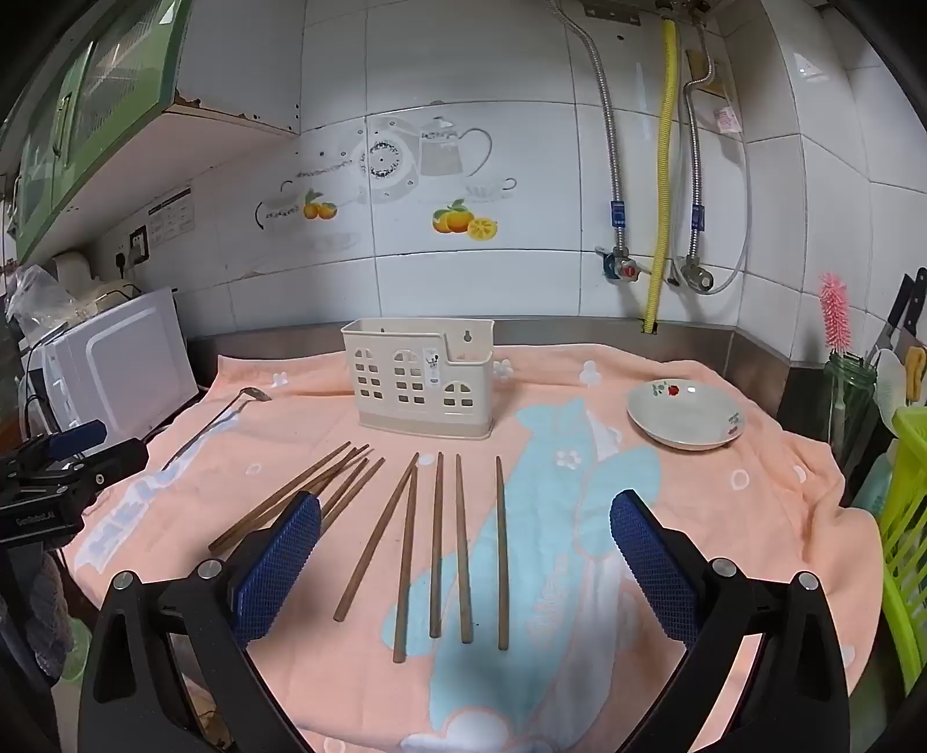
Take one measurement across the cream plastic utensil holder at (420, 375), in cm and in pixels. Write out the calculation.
Actual span ~ 15.5 cm
Edge pixels: (415, 434), (418, 318)
Apparent span = sqrt((418 - 415)**2 + (434 - 318)**2) = 116 px
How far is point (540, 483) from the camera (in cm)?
37.9
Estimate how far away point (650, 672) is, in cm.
16.9
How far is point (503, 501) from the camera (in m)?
0.356
